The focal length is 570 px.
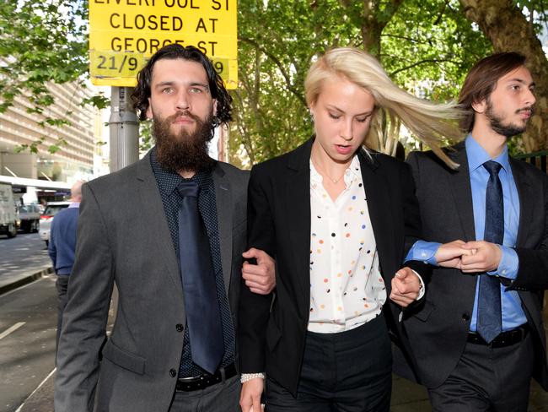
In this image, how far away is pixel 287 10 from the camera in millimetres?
15922

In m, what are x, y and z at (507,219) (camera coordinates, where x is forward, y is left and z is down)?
(2.53, -1.03, 0.06)

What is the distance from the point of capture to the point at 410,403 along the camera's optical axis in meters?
4.79

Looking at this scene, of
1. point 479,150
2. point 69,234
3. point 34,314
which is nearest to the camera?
point 479,150

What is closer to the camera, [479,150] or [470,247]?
[470,247]

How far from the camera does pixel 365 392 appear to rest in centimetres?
222

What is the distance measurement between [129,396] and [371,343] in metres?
0.92

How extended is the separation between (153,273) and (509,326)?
1521 millimetres

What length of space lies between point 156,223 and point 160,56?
2.27 feet

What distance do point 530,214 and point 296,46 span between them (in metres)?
14.8

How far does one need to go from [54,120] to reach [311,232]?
10.2m

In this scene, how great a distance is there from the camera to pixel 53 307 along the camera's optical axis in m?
11.5

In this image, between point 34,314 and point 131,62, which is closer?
point 131,62

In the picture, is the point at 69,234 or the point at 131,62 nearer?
the point at 131,62

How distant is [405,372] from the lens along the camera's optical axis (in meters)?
2.57

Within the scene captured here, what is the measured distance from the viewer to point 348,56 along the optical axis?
2215mm

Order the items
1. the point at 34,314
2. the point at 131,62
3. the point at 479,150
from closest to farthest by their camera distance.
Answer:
the point at 479,150 < the point at 131,62 < the point at 34,314

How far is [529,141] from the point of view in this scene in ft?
21.2

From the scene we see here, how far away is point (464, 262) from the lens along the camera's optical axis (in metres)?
2.21

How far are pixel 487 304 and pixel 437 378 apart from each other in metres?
0.39

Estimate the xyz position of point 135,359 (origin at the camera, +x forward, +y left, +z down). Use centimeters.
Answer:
(203, 49, 54)

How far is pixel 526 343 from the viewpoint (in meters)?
2.50

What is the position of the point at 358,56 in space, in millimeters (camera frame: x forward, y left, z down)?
(2219, -327, -575)
